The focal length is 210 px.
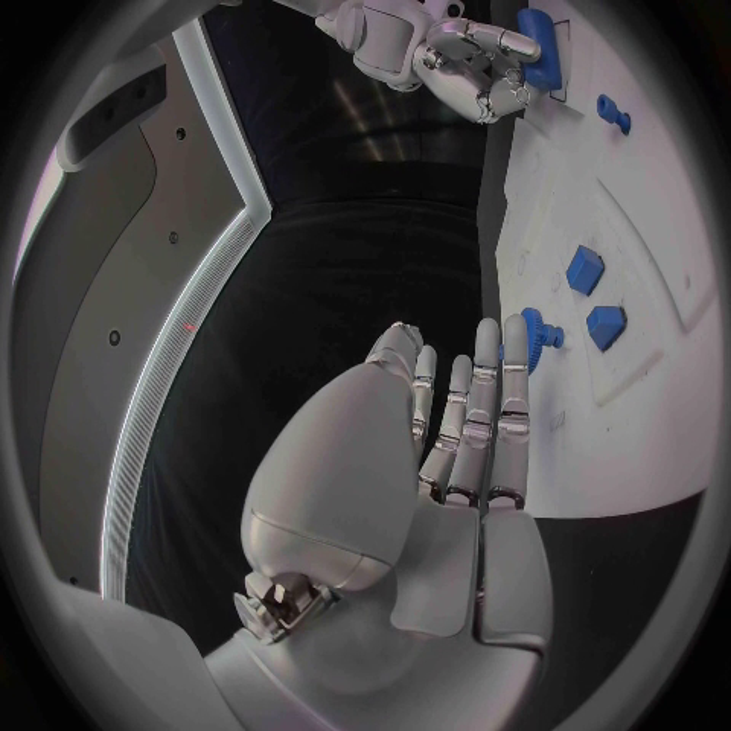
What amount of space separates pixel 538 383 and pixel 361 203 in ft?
4.275

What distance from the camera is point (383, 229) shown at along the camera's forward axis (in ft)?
3.167

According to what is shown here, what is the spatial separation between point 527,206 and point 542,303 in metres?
0.108

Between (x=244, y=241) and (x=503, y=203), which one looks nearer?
(x=503, y=203)

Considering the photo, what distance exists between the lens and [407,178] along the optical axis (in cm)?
98.2

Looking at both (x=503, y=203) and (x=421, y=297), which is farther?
(x=421, y=297)

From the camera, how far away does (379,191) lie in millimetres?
1097

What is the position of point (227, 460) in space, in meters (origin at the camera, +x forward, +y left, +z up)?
(0.668, 0.555, -0.300)

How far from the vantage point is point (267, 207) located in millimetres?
1411

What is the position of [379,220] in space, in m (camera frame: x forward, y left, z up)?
(1.008, -0.066, 0.635)

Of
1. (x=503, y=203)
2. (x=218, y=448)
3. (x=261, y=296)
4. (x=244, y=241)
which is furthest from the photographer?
(x=244, y=241)

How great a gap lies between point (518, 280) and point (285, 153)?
63.55 inches

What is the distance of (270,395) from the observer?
0.734m

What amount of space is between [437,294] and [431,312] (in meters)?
0.075

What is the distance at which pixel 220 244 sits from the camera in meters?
1.133

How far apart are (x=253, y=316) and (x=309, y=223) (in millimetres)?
624

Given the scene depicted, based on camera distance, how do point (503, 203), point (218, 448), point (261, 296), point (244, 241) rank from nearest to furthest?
point (503, 203), point (218, 448), point (261, 296), point (244, 241)

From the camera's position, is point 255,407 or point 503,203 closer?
point 503,203

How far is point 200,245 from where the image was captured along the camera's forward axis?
1.009m

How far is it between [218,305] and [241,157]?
0.904 metres

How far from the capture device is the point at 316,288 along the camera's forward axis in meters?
0.900

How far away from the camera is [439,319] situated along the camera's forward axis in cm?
69.0

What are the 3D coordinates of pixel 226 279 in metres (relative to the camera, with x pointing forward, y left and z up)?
(1.183, 0.986, 0.484)
